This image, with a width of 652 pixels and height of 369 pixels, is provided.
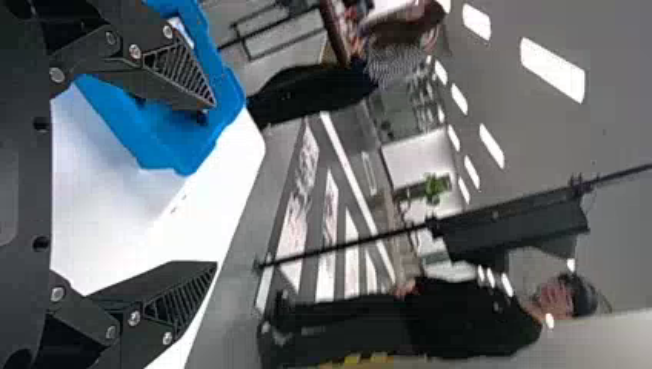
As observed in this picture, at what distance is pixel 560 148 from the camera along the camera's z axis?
3677 mm

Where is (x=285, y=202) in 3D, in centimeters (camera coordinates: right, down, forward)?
(-39.6, 16.5, 288.4)

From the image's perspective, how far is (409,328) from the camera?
1644mm

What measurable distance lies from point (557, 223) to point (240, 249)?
1759 millimetres

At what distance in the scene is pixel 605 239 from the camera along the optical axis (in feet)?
10.75

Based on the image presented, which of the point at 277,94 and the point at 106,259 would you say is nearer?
the point at 106,259

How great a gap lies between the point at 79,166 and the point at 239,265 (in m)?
1.67

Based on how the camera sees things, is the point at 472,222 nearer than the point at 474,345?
No

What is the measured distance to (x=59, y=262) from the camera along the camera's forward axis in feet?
1.13

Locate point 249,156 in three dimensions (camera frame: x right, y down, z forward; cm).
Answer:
(-20.1, -6.7, 82.6)

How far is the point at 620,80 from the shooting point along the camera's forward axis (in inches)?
98.33

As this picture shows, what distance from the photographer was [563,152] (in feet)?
11.90

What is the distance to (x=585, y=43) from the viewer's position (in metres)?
2.81

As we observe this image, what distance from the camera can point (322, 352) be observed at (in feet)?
5.71

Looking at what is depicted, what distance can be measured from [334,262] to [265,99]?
222.3 centimetres

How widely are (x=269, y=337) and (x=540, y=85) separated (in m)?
3.81

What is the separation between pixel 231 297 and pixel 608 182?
203.2cm

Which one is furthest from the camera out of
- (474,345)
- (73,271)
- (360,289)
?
(360,289)

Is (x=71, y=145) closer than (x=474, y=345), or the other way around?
(x=71, y=145)

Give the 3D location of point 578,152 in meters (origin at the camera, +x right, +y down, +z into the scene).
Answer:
(2.495, -0.303, 3.335)

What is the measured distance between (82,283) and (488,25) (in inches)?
209.36

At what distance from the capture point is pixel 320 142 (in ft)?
15.25

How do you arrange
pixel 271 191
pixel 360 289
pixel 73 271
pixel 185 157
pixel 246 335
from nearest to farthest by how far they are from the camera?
pixel 73 271
pixel 185 157
pixel 246 335
pixel 271 191
pixel 360 289
